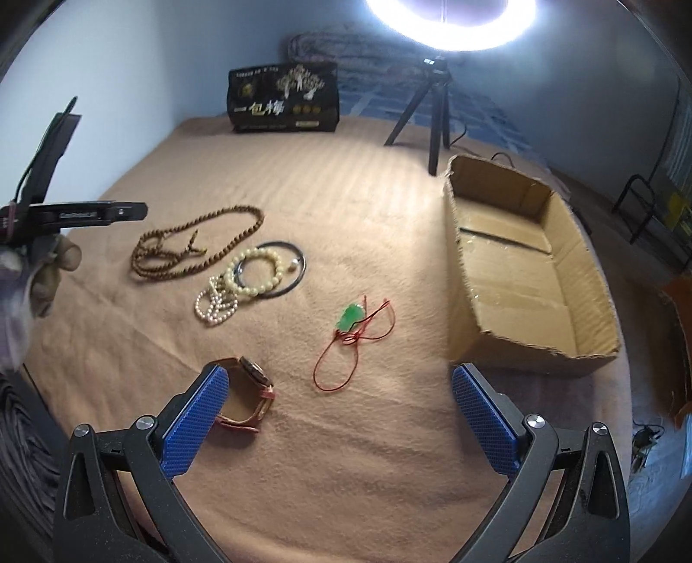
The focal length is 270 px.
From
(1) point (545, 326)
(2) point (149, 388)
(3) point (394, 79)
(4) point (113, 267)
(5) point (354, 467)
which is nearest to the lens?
(5) point (354, 467)

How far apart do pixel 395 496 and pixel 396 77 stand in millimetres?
1269

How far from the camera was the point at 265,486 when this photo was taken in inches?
5.72

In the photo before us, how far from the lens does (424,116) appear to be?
0.61 meters

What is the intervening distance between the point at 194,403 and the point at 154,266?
0.26 metres

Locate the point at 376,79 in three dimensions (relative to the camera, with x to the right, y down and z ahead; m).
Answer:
(0.153, -0.889, 0.873)

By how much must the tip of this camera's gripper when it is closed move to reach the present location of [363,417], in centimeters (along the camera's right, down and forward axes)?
(1.5, 5.8, 4.8)

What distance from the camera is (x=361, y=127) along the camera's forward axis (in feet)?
1.61

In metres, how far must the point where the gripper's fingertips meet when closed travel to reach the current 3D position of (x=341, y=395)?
0.07

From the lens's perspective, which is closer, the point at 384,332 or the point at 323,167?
the point at 384,332

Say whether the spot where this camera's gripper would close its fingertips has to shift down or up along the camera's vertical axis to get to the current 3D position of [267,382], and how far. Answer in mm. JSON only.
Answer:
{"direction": "down", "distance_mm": 31}

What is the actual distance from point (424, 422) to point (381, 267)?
0.485 ft

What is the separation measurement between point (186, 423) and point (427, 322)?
0.660ft

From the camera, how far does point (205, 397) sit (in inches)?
3.23

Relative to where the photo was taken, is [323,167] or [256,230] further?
[323,167]

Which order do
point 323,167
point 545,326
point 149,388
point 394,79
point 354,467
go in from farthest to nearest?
1. point 394,79
2. point 323,167
3. point 545,326
4. point 149,388
5. point 354,467

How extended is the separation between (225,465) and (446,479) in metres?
0.16

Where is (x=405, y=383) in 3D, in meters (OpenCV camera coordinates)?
(0.050, 0.073, 0.193)

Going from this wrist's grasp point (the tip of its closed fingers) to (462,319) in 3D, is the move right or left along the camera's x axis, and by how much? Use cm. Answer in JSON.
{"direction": "right", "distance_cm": 8.5}

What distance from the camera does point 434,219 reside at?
30.5cm

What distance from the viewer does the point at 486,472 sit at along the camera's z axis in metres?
0.14

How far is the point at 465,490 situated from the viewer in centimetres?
13.8

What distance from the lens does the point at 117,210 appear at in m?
0.17

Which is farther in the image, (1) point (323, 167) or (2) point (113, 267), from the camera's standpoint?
(1) point (323, 167)

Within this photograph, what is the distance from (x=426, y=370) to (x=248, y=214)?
0.27 metres

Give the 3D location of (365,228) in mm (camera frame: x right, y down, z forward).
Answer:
(28, -66, 293)

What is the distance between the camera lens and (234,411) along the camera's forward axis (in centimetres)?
17.7
